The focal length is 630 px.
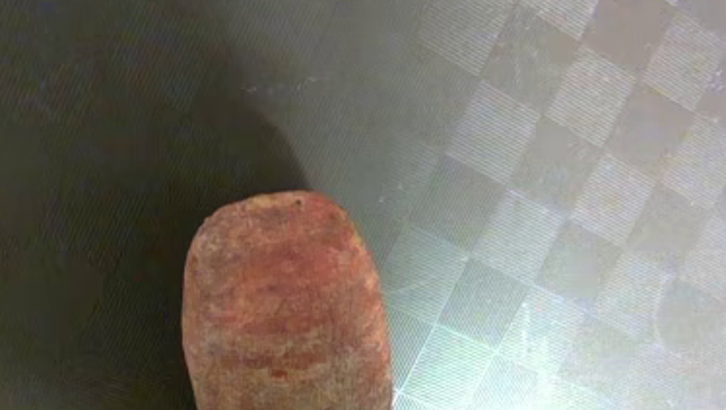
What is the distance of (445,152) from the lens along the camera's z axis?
10.1cm

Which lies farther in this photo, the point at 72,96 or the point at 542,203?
the point at 542,203

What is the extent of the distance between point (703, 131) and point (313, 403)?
83 millimetres

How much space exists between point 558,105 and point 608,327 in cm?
4.0

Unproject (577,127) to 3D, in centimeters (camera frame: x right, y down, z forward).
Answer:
(3.4, -1.2, 10.7)

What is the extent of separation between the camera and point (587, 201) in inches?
4.30

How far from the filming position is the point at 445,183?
10.2 centimetres

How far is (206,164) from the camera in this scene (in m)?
0.09

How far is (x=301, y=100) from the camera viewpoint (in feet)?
0.31

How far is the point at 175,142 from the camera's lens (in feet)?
0.29

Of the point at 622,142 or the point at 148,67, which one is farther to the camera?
the point at 622,142

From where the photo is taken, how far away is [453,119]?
101 millimetres

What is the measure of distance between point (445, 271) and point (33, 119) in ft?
0.22

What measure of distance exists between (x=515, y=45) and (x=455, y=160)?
0.065ft

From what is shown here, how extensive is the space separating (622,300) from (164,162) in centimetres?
8.1

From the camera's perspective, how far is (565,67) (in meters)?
0.10

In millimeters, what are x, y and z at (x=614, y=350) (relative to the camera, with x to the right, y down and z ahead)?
(44, 26, 115)

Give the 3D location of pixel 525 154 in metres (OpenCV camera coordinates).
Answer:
(0.025, -0.008, 0.105)

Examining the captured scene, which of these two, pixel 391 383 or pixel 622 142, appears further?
pixel 622 142

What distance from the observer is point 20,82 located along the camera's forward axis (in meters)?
0.08
